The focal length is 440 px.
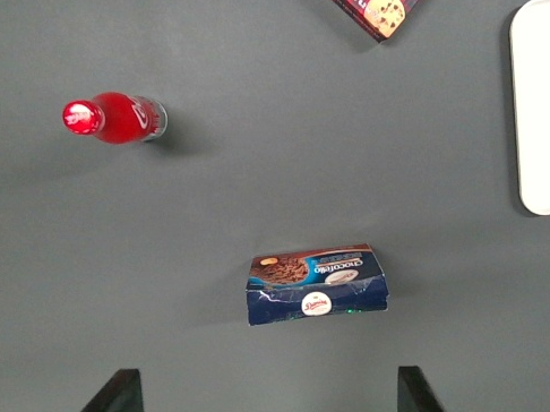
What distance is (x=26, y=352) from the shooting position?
62.4cm

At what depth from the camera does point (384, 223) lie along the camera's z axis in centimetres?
57.0

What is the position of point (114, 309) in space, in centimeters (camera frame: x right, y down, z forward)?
(-22.0, 14.3, 61.0)

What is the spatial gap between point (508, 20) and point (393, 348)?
447mm

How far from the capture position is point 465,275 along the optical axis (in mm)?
591

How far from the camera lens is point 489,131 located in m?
0.548

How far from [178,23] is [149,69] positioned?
0.063 meters

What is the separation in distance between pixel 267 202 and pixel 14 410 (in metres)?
0.484

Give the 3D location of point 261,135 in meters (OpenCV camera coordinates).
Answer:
(-0.015, -0.087, 0.553)

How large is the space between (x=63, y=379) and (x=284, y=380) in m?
0.317

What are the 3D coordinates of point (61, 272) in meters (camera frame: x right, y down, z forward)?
(-0.286, 0.089, 0.599)

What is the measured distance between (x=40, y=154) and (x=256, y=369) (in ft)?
1.334

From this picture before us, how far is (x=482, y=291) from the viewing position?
0.594m

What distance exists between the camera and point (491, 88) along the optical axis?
0.526 metres

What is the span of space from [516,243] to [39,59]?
2.119ft

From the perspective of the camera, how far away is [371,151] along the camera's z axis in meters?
0.550

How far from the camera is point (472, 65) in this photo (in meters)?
0.521

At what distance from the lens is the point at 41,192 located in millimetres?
573
